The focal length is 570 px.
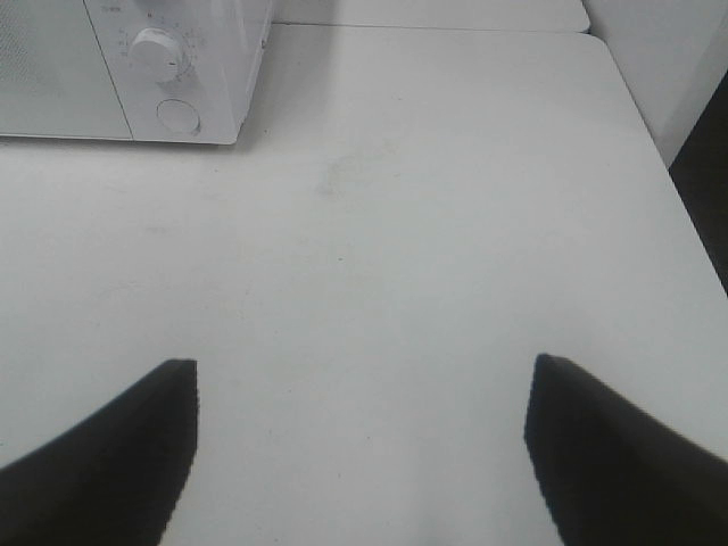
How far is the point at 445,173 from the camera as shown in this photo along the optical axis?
1.692 feet

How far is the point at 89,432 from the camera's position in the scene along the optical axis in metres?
0.09

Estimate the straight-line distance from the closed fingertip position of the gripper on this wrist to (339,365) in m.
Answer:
0.27

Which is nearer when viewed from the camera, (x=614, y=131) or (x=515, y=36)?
(x=614, y=131)

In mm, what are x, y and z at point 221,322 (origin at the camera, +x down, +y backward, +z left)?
(50, -402, 101)

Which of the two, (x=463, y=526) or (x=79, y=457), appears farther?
(x=463, y=526)

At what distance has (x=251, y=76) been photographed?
21.54 inches

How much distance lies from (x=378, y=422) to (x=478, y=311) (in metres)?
0.11

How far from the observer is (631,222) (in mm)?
482

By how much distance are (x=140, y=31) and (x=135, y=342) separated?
0.757 feet

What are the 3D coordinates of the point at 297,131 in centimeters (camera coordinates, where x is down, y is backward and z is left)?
(-11.6, -55.0, 6.5)

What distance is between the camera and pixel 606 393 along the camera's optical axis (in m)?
0.10

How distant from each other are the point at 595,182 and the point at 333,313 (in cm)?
27.5

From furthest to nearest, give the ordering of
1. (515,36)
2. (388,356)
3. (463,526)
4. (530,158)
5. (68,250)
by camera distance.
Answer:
(515,36), (530,158), (68,250), (388,356), (463,526)

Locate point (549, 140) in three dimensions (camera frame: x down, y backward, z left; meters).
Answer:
(-0.107, -0.554, -0.180)

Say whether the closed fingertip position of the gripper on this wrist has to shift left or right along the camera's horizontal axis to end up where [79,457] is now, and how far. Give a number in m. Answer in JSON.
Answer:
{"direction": "left", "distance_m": 0.039}

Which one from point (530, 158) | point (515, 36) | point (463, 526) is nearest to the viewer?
point (463, 526)

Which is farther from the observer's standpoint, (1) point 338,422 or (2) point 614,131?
(2) point 614,131

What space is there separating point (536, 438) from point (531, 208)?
393 millimetres

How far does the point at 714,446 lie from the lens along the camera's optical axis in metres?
0.35

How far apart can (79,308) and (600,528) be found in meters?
0.40

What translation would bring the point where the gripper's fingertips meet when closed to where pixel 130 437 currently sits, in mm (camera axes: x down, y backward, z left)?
(-3, 34, 36)

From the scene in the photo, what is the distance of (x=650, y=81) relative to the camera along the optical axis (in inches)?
22.56

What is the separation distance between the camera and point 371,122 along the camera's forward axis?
56.2cm

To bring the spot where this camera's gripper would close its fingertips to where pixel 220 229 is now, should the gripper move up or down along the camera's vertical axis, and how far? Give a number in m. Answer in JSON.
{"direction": "up", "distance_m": 0.049}

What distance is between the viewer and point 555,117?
579 millimetres

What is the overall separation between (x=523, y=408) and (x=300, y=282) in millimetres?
180
